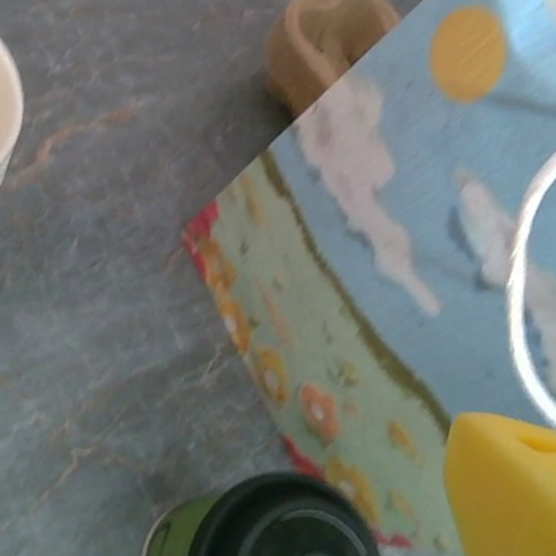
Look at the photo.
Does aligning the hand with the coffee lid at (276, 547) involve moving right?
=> yes
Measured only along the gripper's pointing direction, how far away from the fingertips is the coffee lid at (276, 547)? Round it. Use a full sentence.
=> Along the tool axis, the coffee lid at (276, 547) sits beyond the tool tip by 9 centimeters.
